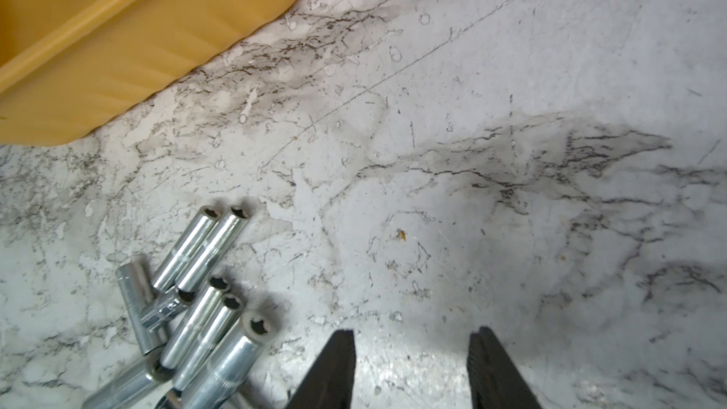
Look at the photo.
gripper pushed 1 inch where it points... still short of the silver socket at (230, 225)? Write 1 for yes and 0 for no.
1
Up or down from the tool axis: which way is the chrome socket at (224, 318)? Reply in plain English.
For pointing at the chrome socket at (224, 318), the required vertical shift in the end effector's frame is down.
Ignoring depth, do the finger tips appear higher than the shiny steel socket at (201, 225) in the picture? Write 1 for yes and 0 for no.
0.
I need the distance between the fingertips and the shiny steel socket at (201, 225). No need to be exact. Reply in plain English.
It measures 5 inches.
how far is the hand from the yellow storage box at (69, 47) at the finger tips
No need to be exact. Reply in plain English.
I estimate 7 inches.
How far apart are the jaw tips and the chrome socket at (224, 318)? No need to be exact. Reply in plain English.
I'd put it at 5 inches.
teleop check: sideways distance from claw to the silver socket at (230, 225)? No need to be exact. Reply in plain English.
Maybe 4 inches to the left.
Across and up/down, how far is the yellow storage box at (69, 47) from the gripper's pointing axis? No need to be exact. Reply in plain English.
It's 6 inches to the left and 3 inches up in the gripper's frame.
